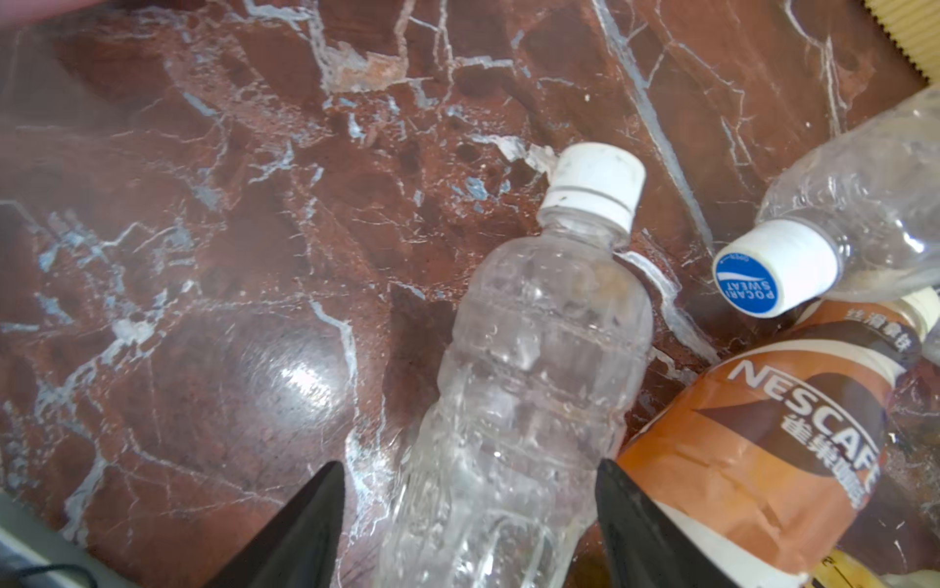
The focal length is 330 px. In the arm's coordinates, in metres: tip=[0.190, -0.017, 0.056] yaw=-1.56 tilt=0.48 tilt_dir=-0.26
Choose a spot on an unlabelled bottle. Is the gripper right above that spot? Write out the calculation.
Unlabelled bottle: pixel (475, 533)
Going straight down, the gripper lands at: (448, 414)
Gap right in the picture ≈ 0.002 m
Gap up in the picture ≈ -0.013 m
Picture right, in the arm's axes = (cos(yaw), sin(yaw)) = (cos(-1.56), sin(-1.56)) = (0.011, -1.000)
Picture up, in the arm's axes = (-sin(yaw), cos(yaw)) = (1.000, 0.011)
Move = gap right * picture right + gap up * picture up = 0.002 * (0.011, -1.000) + (-0.013) * (1.000, 0.011) = (-0.013, -0.002) m
Target = tip + move = (0.190, -0.017) + (-0.013, -0.002) = (0.177, -0.019) m
Distance to move = sqrt((-0.013)^2 + (-0.002)^2) = 0.013 m
Lined up (within 0.02 m)? 0.013 < 0.02, so yes
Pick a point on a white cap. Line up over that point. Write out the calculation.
White cap: pixel (599, 178)
Going straight down, the gripper lands at: (448, 414)
Gap right in the picture ≈ 0.044 m
Gap up in the picture ≈ 0.084 m
Picture right, in the arm's axes = (cos(yaw), sin(yaw)) = (cos(-1.56), sin(-1.56)) = (0.011, -1.000)
Picture up, in the arm's axes = (-sin(yaw), cos(yaw)) = (1.000, 0.011)
Move = gap right * picture right + gap up * picture up = 0.044 * (0.011, -1.000) + 0.084 * (1.000, 0.011) = (0.084, -0.043) m
Target = tip + move = (0.190, -0.017) + (0.084, -0.043) = (0.274, -0.060) m
Distance to move = sqrt(0.084^2 + (-0.043)^2) = 0.094 m
Already lined up (within 0.02 m)? 0.094 >= 0.02, so no
